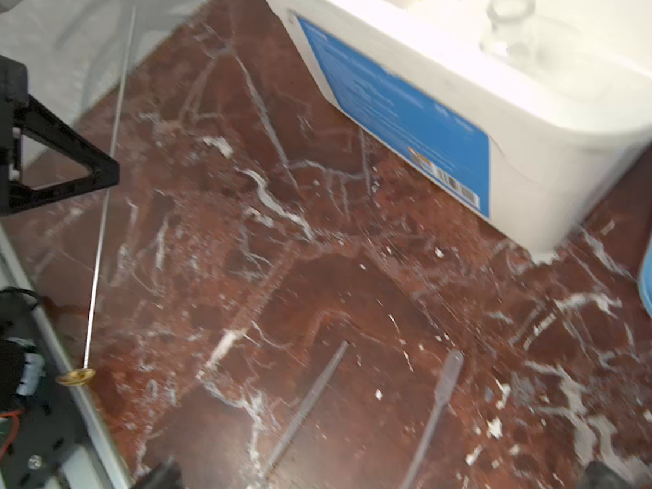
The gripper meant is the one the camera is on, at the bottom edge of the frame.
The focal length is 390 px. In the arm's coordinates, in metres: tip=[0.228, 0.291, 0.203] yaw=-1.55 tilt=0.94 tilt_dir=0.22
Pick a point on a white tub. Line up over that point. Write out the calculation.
White tub: pixel (544, 175)
Going straight down, the gripper lands at: (443, 464)
Offset right in the picture: about 0.071 m
Offset up in the picture: about 0.124 m
Picture right, in the arm's axes = (cos(yaw), sin(yaw)) = (cos(-1.55), sin(-1.55)) = (0.021, -1.000)
Picture up, in the arm's axes = (-sin(yaw), cos(yaw)) = (1.000, 0.021)
Move = offset right * picture right + offset up * picture up = 0.071 * (0.021, -1.000) + 0.124 * (1.000, 0.021) = (0.125, -0.068) m
Goal = tip + move = (0.228, 0.291) + (0.125, -0.068) = (0.353, 0.223) m
Length of the move = sqrt(0.125^2 + (-0.068)^2) = 0.142 m
Lined up to begin with (within 0.02 m)? 0.142 >= 0.02, so no
